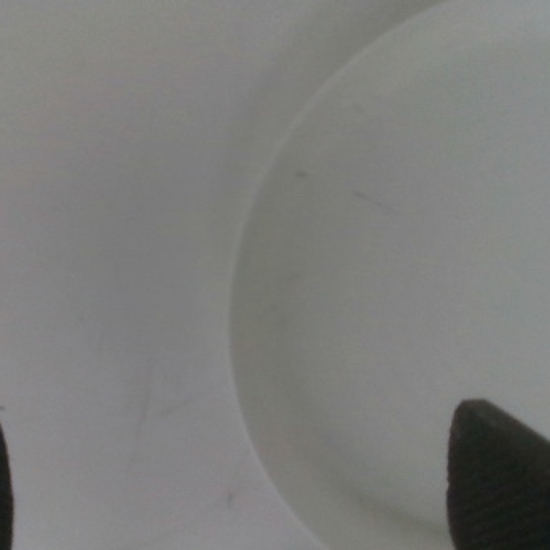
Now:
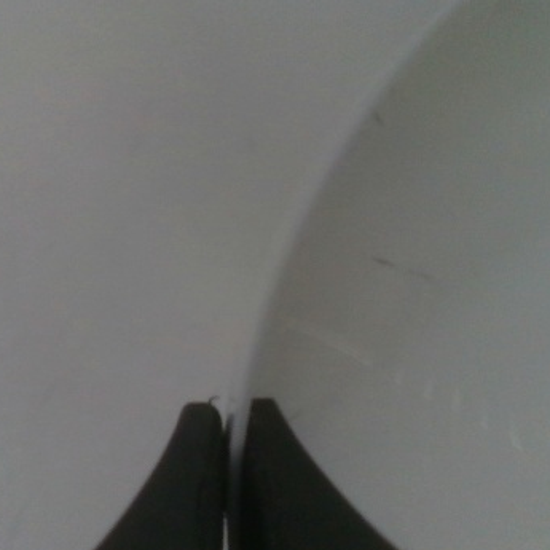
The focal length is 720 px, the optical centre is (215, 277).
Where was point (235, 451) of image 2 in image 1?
on the gripper
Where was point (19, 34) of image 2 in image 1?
out of view
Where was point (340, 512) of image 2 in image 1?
on the gripper
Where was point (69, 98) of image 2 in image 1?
out of view
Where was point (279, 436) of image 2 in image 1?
on the gripper
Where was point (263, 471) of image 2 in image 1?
on the gripper
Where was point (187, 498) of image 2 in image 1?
on the gripper
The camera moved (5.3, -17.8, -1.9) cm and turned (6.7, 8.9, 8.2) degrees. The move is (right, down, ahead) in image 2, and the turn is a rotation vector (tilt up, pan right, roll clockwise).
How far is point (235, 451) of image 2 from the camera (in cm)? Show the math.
Same point in image 1: it moves with the camera, so can't triangulate
Estimated depth ≈ 11.9 cm
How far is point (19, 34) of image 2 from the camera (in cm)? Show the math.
Same point in image 1: out of view, so can't triangulate
Estimated depth ≈ 21.5 cm
